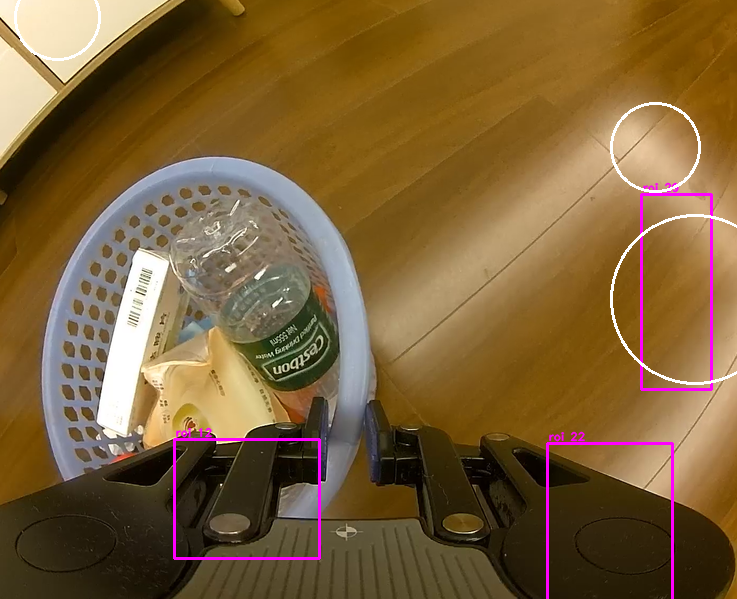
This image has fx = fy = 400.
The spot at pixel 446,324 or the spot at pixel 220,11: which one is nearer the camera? the spot at pixel 446,324
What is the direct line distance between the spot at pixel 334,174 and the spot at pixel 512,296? approx. 22.6 cm
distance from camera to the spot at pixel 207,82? approx. 50.2 cm
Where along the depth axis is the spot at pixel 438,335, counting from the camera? approx. 35.6 cm
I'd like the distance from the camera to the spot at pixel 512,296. approx. 35.8 cm
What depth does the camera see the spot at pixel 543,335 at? approx. 34.4 cm
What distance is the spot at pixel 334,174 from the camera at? approx. 42.0 cm
